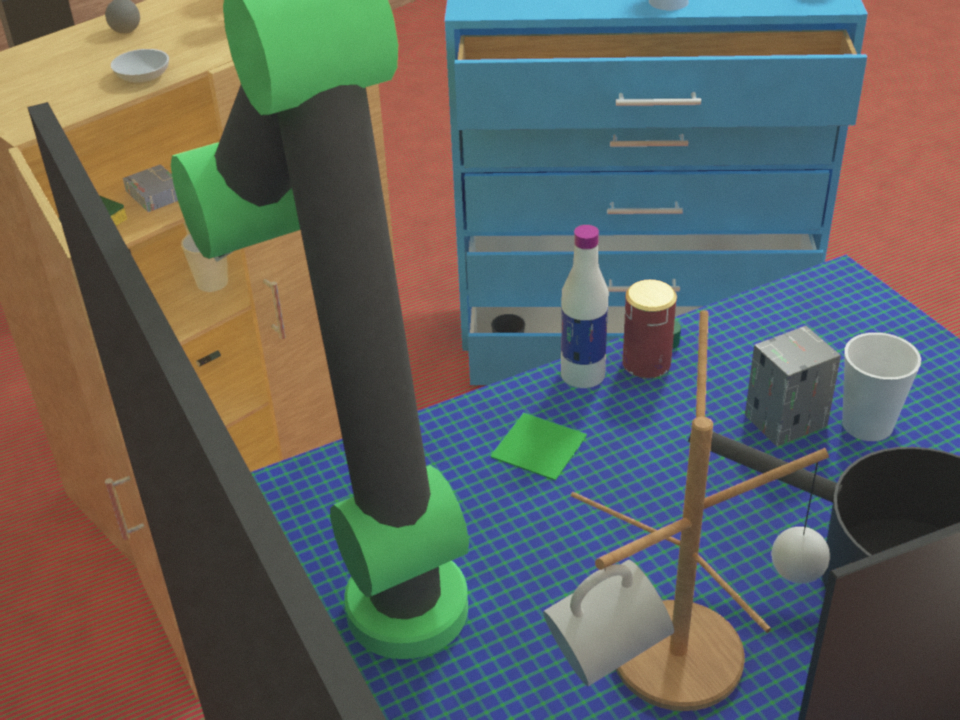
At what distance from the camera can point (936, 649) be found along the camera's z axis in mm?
1013

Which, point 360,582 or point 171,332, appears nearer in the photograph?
point 171,332

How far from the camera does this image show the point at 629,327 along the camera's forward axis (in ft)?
5.446

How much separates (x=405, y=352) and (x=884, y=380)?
25.24 inches

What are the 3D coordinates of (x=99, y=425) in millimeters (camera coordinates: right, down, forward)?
(-618, 106, 2046)

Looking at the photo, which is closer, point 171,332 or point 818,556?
point 171,332

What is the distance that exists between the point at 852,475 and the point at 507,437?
43.5cm

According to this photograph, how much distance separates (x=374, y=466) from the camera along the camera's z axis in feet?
4.036

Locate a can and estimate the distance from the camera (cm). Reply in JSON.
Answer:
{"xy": [648, 329], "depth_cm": 164.2}

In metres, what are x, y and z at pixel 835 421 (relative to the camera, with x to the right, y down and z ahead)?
(0.458, 0.079, 1.623)

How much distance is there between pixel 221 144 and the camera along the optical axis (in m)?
1.150

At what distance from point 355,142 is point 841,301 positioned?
98.7cm

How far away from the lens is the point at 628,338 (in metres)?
1.672

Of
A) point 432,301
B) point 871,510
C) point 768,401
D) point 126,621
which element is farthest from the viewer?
point 432,301

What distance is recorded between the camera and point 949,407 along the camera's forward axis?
5.370 feet

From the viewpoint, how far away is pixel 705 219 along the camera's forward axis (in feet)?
8.718

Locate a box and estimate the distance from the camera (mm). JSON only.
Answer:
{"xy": [791, 385], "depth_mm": 1529}

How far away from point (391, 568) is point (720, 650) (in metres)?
0.363

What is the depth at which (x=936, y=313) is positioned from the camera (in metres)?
2.973
